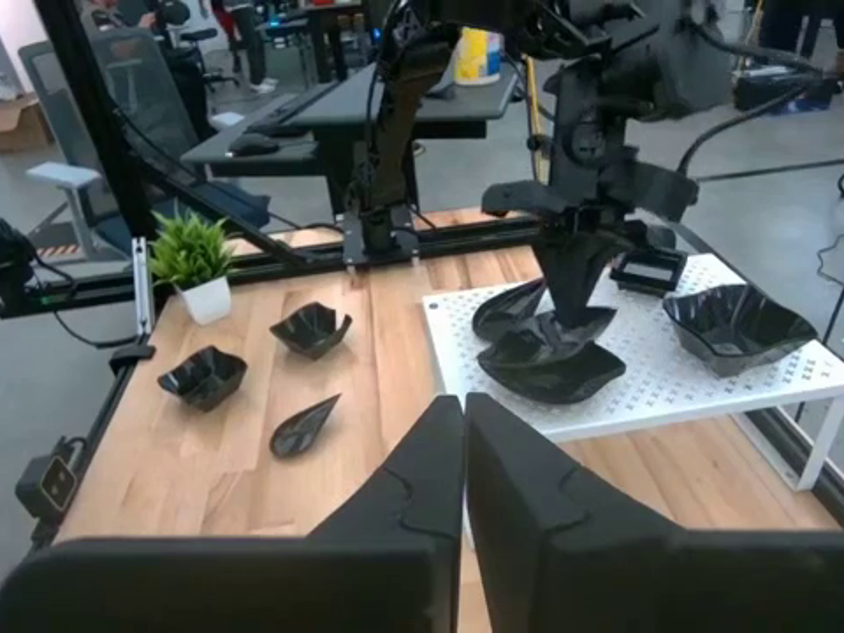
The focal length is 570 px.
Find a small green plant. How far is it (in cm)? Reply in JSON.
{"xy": [190, 261], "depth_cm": 78.8}
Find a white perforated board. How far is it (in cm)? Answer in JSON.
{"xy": [667, 392], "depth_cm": 44.6}
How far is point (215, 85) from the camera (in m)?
4.662
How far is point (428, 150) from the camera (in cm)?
380.9
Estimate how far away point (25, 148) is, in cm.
478.6
